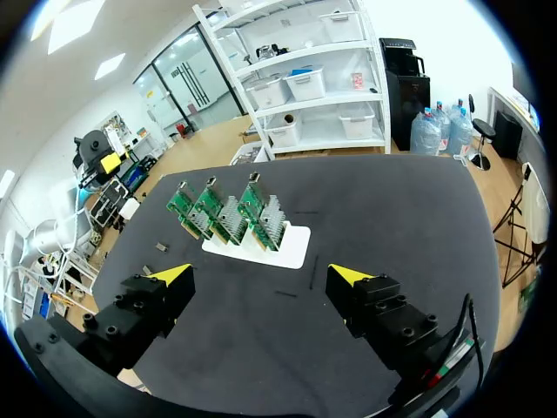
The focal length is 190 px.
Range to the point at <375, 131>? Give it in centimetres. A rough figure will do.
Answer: Approx. 132cm.
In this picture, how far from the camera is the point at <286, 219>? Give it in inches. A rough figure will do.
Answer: Approx. 14in.
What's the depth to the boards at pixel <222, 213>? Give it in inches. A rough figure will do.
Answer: Approx. 11in.
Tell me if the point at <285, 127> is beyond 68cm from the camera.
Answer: Yes.
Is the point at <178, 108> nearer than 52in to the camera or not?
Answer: No.
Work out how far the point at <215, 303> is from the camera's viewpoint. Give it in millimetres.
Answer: Approx. 284mm.
